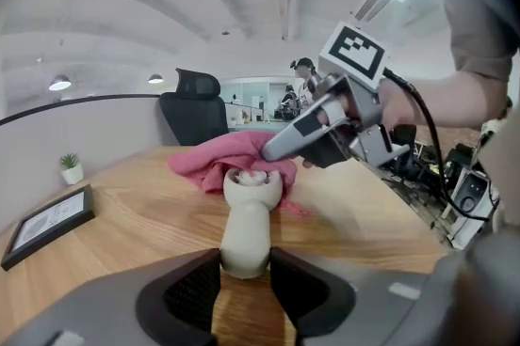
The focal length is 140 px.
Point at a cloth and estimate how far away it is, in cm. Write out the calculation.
Location: (207, 162)
Edges: (170, 157), (295, 166)
Size in pixels = sqrt((295 - 170)**2 + (166 - 157)**2) = 125 px
Physical size ~ 17.3 cm
Depth = focal length * physical size / size in pixels = 140 * 17.3 / 125 = 19.4 cm
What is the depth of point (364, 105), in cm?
10.7
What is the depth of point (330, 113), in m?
0.128
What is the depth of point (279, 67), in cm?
387.2
